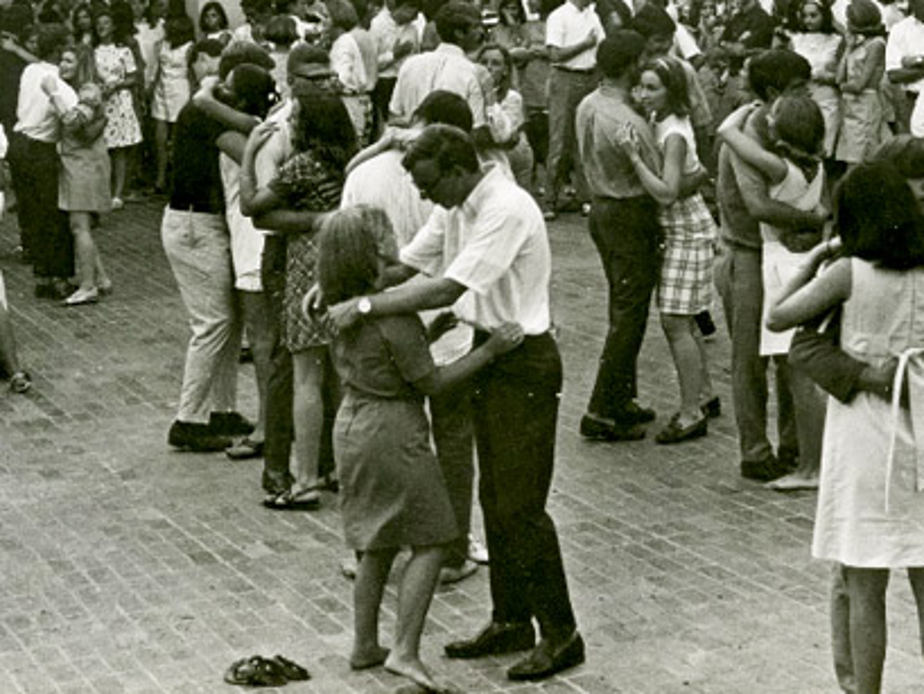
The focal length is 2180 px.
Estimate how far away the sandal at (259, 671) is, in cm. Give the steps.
Opposite edges: (224, 679), (287, 679)
Real span: about 21.2 cm
Apparent span = 287 - 224 = 63 px
Depth = focal length * real span / apparent span = 2180 * 21.2 / 63 = 733.6 cm
